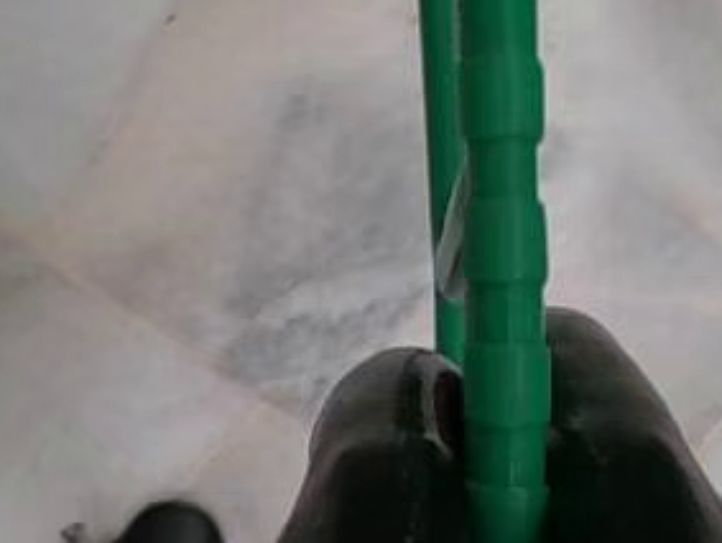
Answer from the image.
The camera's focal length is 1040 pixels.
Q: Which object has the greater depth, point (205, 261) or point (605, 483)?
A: point (205, 261)
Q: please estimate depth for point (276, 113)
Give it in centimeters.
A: 65.7 centimeters
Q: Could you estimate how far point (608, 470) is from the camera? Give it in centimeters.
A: 6.5 centimeters
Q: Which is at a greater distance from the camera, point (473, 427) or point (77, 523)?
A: point (77, 523)
